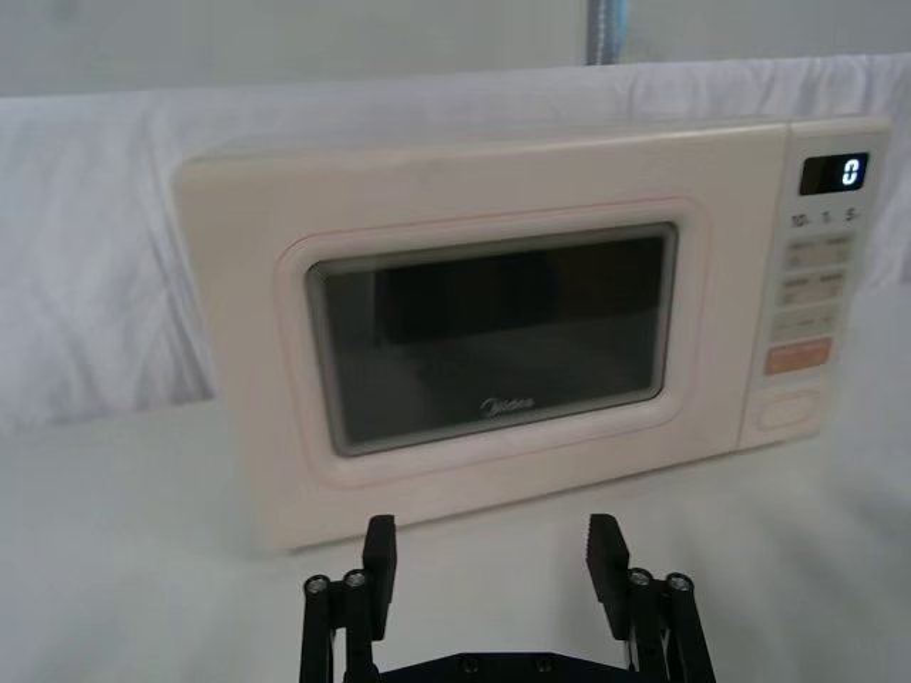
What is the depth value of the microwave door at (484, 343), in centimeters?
34.7

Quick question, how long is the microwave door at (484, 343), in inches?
8.9

